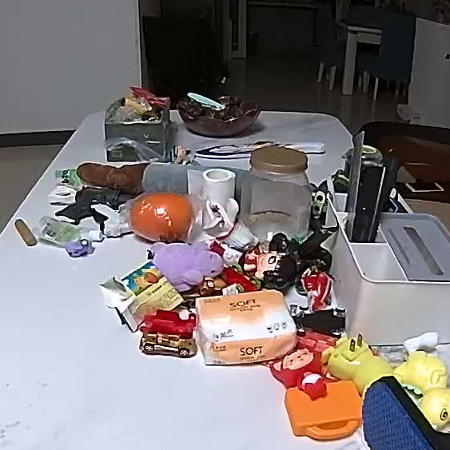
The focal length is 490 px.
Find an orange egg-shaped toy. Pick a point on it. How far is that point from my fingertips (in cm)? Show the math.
Where the fingertips would meet: pixel (169, 387), depth ≈ 12.9 cm
Orange egg-shaped toy: pixel (158, 216), depth ≈ 78.4 cm
Ahead = object depth - fingertip depth = 78.4 - 12.9 = 65.5 cm
Right of the fingertips ≈ -1.1 cm
Down from the fingertips ≈ -9.4 cm
Straight-line distance = √(ahead² + right² + down²) = √(65.5² + (-1.1)² + (-9.4)²) = 66.2 cm
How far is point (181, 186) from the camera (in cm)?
86.6
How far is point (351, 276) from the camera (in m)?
0.600
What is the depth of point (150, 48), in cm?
340.1
